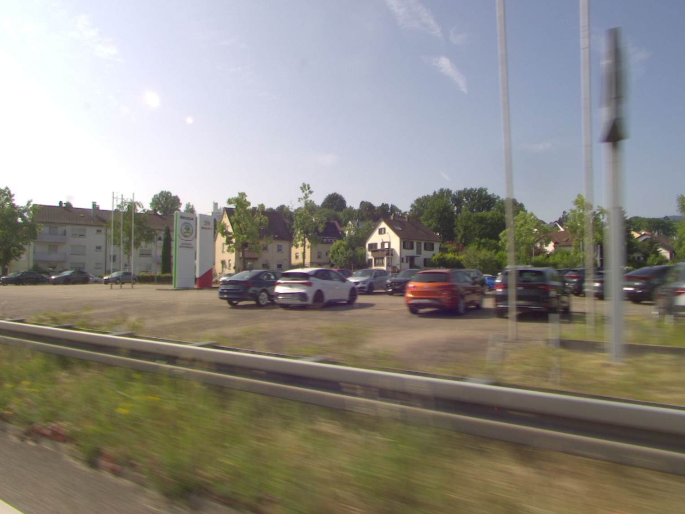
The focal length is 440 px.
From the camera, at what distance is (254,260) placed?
70.7 m

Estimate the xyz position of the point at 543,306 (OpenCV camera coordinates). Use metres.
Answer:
(5.33, 1.27, 11.67)

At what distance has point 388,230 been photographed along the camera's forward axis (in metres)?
78.3

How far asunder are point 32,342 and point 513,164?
8.74m

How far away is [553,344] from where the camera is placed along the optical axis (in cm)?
798

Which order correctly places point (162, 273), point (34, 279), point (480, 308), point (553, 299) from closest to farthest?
1. point (553, 299)
2. point (480, 308)
3. point (34, 279)
4. point (162, 273)

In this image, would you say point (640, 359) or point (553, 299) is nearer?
point (640, 359)

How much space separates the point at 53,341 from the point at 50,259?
76.2 meters

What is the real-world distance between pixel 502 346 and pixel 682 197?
254 feet

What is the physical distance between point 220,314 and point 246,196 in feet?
144

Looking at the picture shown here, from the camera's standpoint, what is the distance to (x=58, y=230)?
69.5m

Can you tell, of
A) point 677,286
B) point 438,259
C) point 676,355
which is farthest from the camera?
point 438,259

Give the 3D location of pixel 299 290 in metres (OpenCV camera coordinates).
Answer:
(-1.59, 1.21, 16.38)

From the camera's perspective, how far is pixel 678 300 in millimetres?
8505

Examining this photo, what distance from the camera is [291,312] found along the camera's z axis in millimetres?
16033

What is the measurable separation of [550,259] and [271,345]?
262ft

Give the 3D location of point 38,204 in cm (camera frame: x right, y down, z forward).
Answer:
(-4064, -670, 5901)

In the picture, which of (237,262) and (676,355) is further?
(237,262)

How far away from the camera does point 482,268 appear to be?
5652 centimetres

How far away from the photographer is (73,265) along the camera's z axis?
231ft

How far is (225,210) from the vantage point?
73.4m

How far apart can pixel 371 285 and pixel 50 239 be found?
62.5 m

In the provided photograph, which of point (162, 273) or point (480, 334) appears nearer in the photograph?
point (480, 334)
